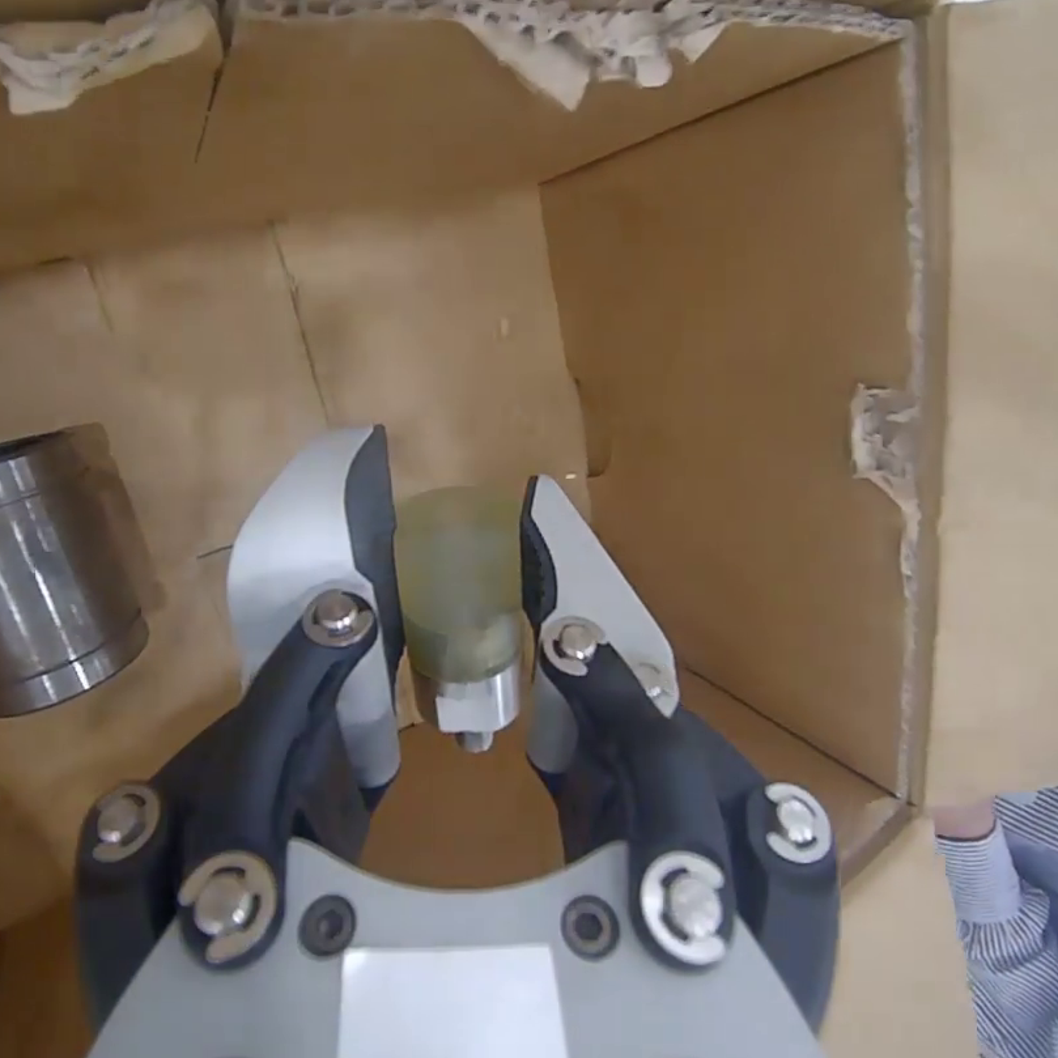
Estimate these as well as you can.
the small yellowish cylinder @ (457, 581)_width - 21 millimetres
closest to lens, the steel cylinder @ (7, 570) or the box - the steel cylinder
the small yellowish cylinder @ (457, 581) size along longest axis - 47 millimetres
